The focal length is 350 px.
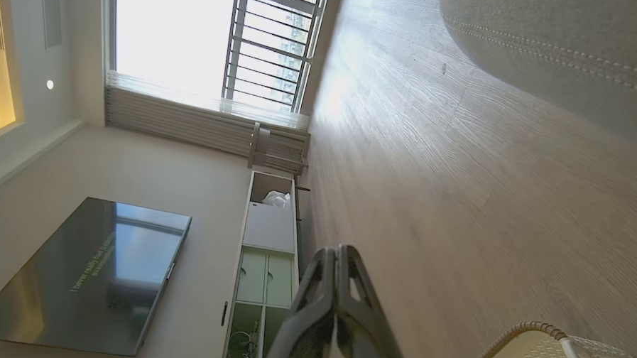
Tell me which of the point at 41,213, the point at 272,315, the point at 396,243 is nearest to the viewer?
the point at 396,243

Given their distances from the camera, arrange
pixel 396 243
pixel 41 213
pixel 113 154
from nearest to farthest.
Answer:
pixel 396 243 < pixel 41 213 < pixel 113 154

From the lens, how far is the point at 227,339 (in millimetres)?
1538

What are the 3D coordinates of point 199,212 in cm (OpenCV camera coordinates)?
(-93.0, 27.3, 280.3)

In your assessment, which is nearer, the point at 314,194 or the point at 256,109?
the point at 314,194

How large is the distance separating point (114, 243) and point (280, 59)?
7.698 feet

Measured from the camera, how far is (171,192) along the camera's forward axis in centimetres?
297.2

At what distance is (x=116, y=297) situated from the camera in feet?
6.170

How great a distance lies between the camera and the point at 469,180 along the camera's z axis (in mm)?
840

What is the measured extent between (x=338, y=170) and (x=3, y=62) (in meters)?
2.532

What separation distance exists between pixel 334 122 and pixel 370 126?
2.785ft

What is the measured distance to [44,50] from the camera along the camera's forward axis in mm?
3013

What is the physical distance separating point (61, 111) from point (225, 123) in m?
1.500

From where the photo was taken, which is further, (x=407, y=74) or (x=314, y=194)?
(x=314, y=194)

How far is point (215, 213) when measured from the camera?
284.8cm

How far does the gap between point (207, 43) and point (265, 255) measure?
8.120 feet

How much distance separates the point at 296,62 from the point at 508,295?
3.414m

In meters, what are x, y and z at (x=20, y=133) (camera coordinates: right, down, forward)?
(-2.433, -0.371, 2.944)

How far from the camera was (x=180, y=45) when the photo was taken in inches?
140.18

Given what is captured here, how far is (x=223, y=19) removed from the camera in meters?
3.471

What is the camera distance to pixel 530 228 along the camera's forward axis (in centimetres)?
62.0

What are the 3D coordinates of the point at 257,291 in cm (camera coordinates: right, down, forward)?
(-30.7, 57.5, 176.6)

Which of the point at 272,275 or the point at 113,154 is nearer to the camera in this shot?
the point at 272,275
